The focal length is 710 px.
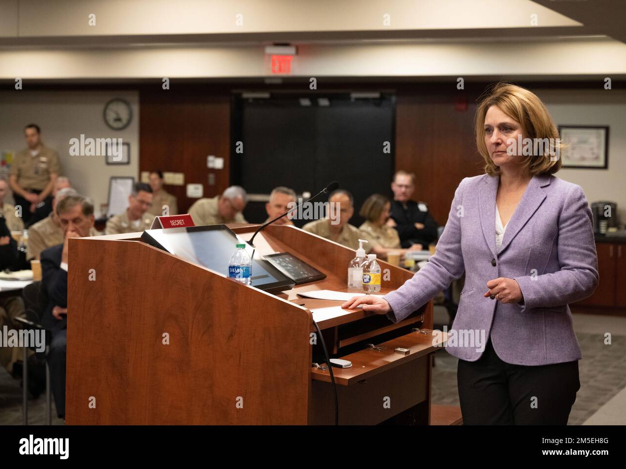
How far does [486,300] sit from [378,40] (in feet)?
20.1

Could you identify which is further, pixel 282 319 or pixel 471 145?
pixel 471 145

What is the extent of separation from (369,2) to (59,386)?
3716mm

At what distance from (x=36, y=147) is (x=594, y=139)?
7052 mm

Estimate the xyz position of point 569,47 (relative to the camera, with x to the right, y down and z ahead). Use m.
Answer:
(2.66, -1.93, 7.38)

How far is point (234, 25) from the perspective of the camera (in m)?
5.81

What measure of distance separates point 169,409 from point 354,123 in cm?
709

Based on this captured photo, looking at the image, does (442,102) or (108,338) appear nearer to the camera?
(108,338)

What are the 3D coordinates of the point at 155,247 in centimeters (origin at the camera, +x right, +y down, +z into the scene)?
(-52, 4, 236)

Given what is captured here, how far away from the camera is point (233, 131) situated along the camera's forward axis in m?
9.18

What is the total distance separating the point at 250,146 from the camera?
367 inches

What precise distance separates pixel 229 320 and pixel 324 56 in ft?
20.2

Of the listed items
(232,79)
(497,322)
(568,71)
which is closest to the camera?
(497,322)

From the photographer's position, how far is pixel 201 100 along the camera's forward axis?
9.21 meters

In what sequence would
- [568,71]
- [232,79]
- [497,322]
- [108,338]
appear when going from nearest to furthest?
[497,322]
[108,338]
[568,71]
[232,79]

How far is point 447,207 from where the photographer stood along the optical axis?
8639 millimetres

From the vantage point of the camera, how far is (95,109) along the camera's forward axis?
9698mm

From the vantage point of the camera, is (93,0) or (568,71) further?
(568,71)

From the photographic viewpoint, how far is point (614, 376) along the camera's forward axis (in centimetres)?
541

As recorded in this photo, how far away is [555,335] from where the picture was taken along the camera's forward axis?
1.94 metres

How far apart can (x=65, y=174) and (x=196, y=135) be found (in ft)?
6.87

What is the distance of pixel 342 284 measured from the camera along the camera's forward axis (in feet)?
9.94

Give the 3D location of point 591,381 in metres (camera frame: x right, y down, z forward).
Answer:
(2.04, 1.08, 5.22)
